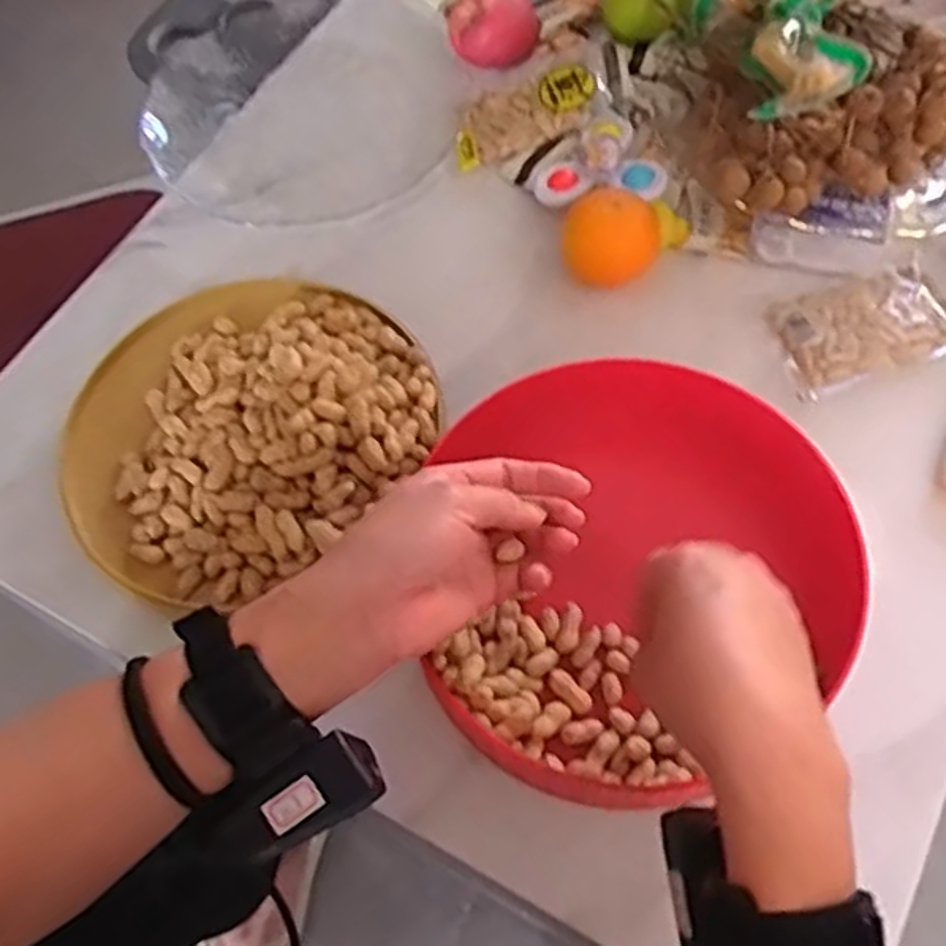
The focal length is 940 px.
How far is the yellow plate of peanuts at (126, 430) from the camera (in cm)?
58.0
